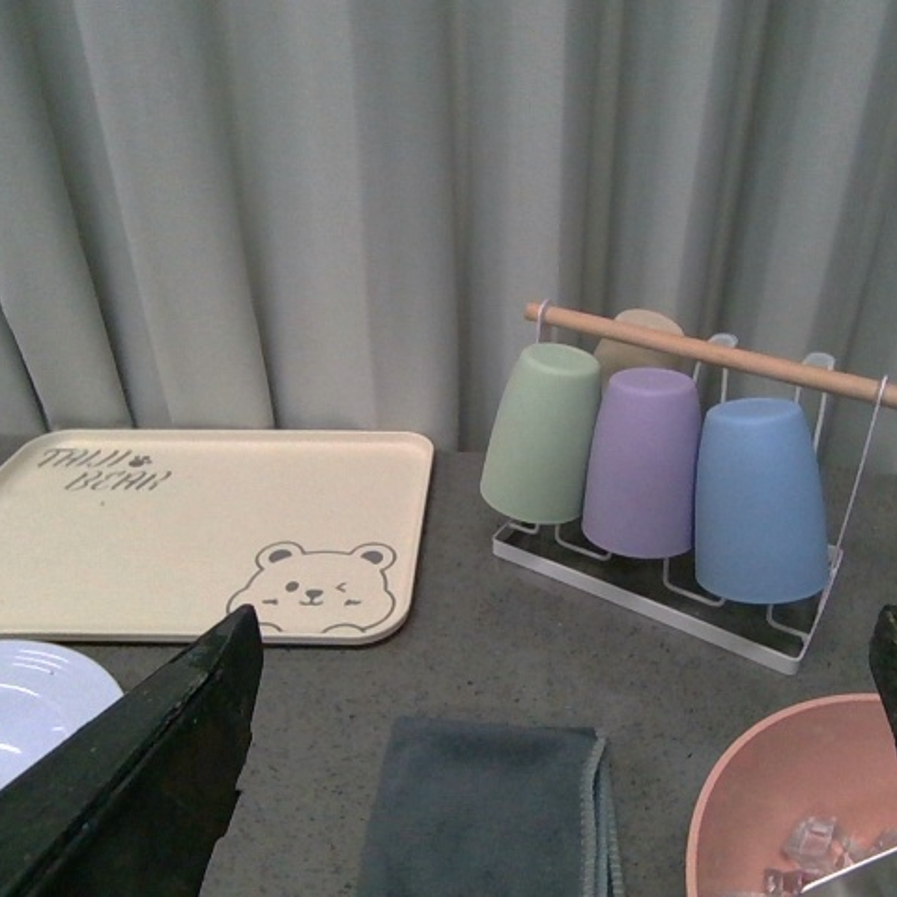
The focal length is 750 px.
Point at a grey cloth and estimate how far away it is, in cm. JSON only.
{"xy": [484, 806], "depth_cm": 37.5}
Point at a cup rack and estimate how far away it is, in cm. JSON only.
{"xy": [658, 608], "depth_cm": 50.0}
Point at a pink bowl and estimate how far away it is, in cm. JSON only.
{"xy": [789, 802], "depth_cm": 32.1}
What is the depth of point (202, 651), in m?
0.086
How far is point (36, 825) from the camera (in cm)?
6.3
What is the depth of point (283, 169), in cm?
59.2
